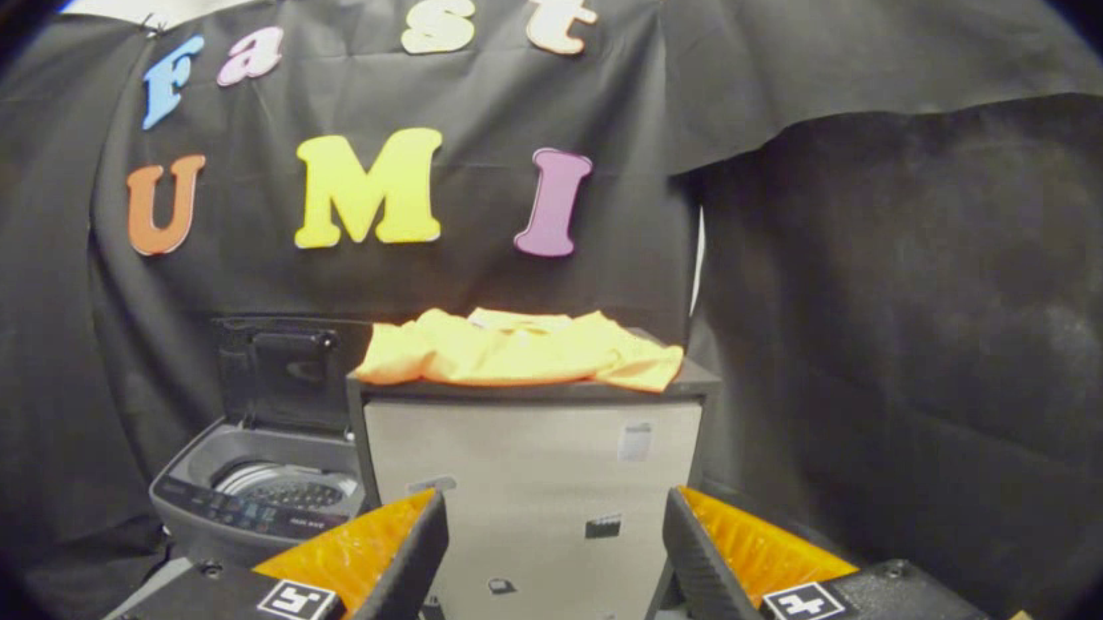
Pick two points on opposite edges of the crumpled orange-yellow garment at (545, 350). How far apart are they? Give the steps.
True span ≈ 33.4 cm
Opposite edges: (368, 345), (682, 354)
Span in the image = √((682 − 368)² + (354 − 345)²) = 314 px
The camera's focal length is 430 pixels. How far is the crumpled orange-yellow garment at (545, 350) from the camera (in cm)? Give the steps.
Distance from the camera = focal length × true span / span in the image = 430 × 33.4 / 314 = 45.7 cm
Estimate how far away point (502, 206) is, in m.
0.951
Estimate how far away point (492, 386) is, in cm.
38.8
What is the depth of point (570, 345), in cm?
49.8
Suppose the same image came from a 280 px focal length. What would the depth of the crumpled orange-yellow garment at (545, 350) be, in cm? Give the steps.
Distance from the camera = focal length × true span / span in the image = 280 × 33.4 / 314 = 29.8 cm
